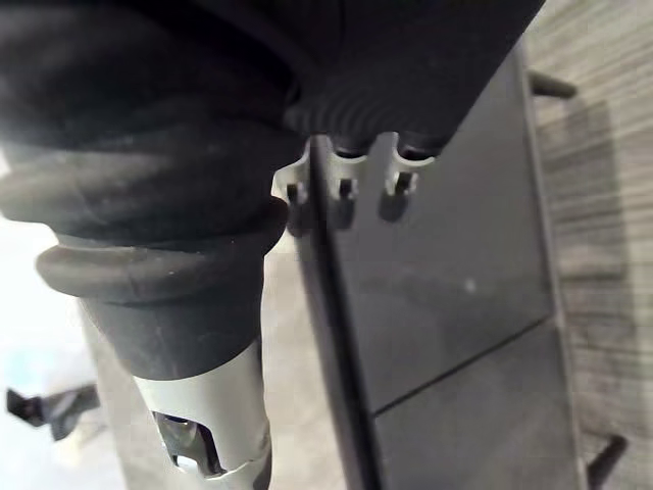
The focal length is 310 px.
the point at (369,301) or the point at (592,219) farther away - The point at (592,219).
depth at the point at (140,261) - 5.2 cm.
the point at (397,397) camera distance - 31.5 cm.
the point at (574,69) depth estimate - 49.3 cm.
the point at (420,306) range from camera - 33.6 cm.
viewer distance to the point at (194,395) - 6.7 cm.
the point at (397,397) to the point at (369,301) straight line - 10.5 cm.
